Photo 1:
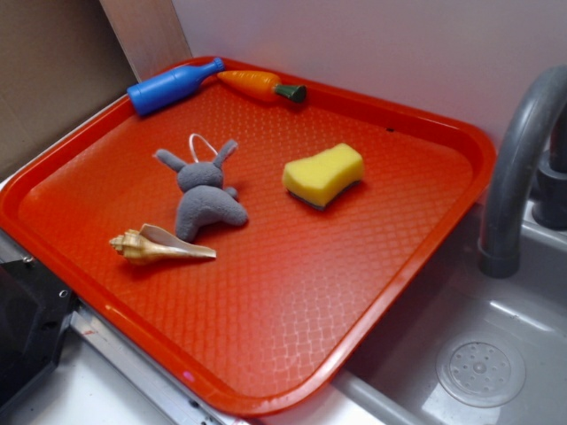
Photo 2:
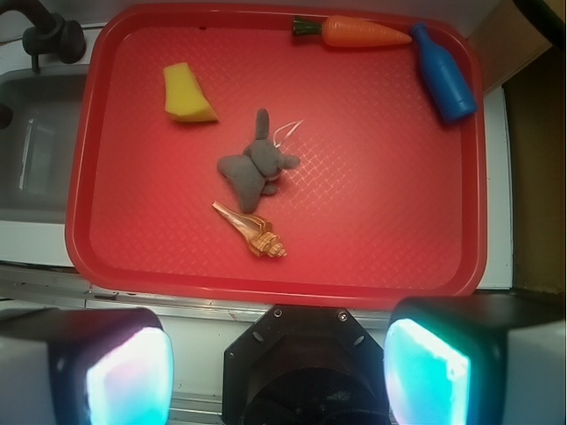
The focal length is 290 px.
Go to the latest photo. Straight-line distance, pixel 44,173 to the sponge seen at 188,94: 190 mm.
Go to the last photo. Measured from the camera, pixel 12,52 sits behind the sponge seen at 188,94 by 50 mm.
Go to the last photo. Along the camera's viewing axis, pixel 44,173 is 309 mm out.
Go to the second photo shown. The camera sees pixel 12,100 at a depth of 318 mm.
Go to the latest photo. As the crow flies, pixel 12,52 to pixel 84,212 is 245 mm.
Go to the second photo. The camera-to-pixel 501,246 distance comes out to 288 mm.
